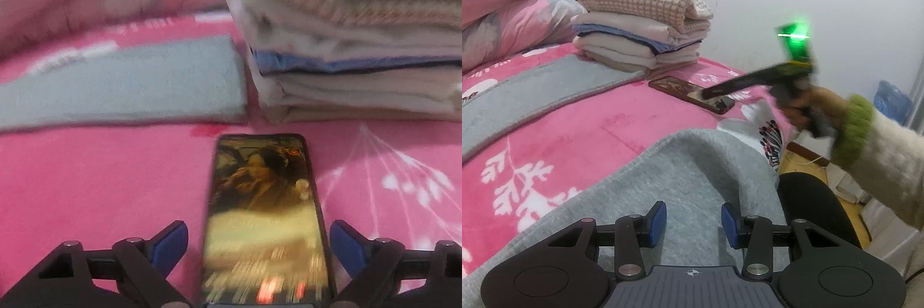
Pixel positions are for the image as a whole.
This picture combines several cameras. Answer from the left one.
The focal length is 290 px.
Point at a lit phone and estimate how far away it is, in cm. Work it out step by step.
Location: (263, 212)
Edges: (206, 220), (322, 218)
Size in pixels = √((322 - 206)² + (220 - 218)²) = 116 px
Actual size ≈ 7.0 cm
Depth = focal length × actual size / size in pixels = 290 × 7.0 / 116 = 17.5 cm
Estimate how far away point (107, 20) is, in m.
0.545
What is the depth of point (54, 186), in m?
0.194
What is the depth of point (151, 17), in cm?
56.9
